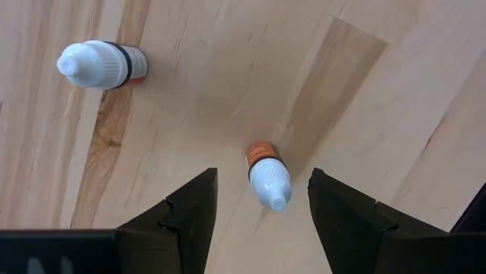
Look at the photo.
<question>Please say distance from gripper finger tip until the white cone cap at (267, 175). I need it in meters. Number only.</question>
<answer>0.005</answer>
